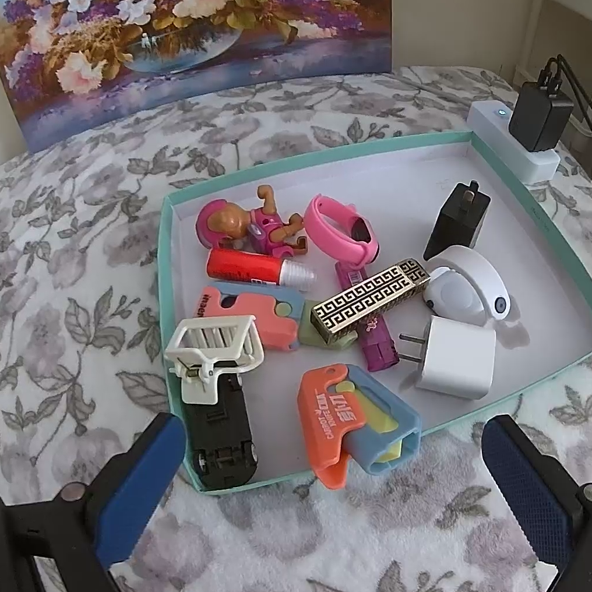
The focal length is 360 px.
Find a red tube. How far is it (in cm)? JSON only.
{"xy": [246, 268], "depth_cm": 23.1}
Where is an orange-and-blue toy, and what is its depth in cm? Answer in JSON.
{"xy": [356, 422], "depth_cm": 16.1}
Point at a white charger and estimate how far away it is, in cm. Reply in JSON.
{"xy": [455, 364], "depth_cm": 19.2}
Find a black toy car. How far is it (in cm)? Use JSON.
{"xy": [219, 434], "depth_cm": 18.1}
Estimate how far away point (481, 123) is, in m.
0.333
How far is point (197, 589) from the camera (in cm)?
15.5
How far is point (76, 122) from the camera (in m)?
0.388
